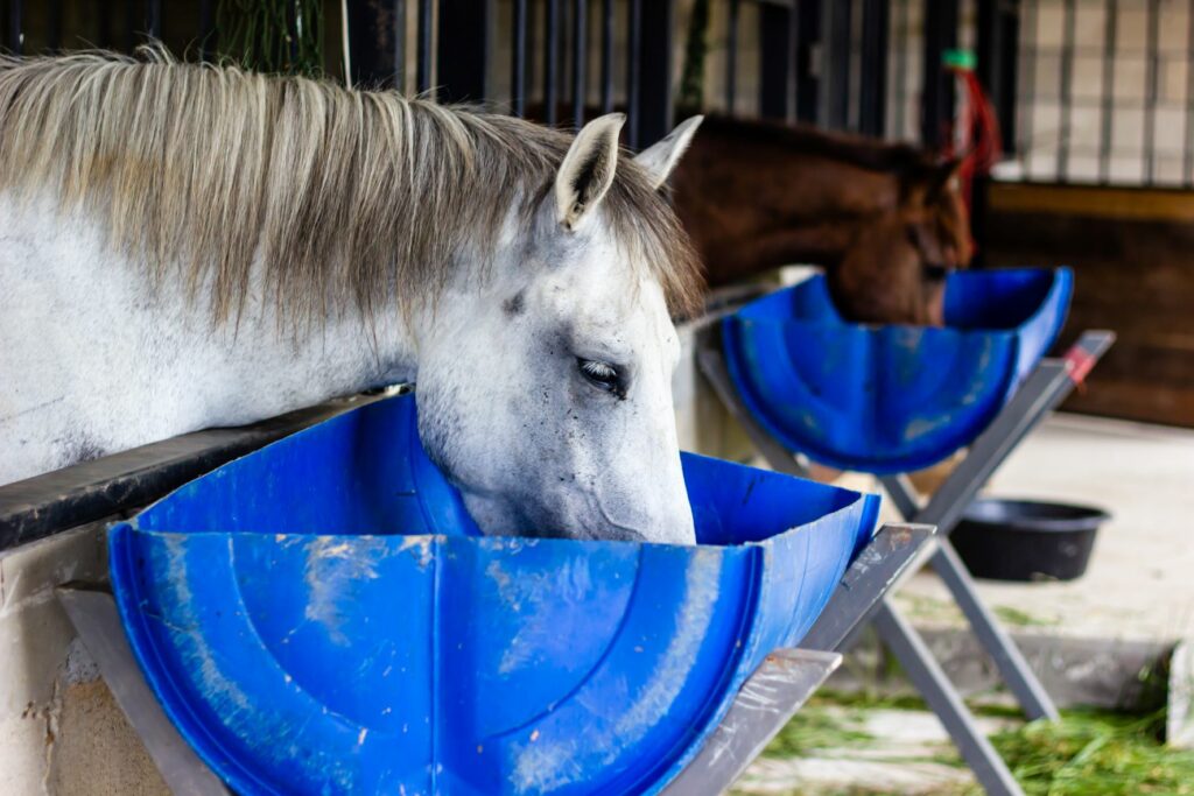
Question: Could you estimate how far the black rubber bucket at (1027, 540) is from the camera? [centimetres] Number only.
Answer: 483

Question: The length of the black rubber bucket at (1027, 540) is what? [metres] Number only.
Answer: 0.32

